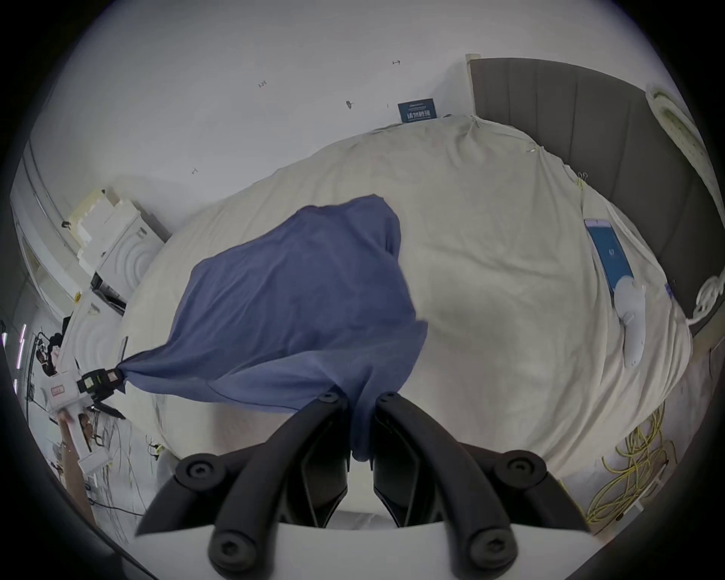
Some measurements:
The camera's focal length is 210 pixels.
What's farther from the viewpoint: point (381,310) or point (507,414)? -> Point (381,310).
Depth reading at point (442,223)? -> 34.5 centimetres.
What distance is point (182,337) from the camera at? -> 38.3 centimetres.
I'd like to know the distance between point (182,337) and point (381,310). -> 47.0 centimetres.
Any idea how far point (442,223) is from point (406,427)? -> 34.8 centimetres.
